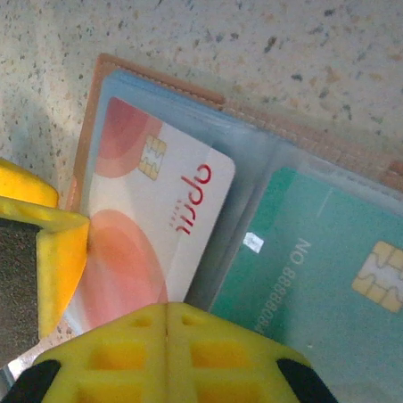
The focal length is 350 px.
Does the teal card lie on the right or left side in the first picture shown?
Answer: right
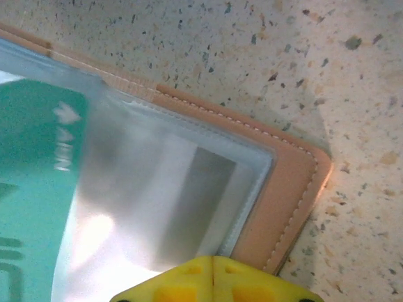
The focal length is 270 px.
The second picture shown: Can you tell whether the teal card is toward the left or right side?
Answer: left
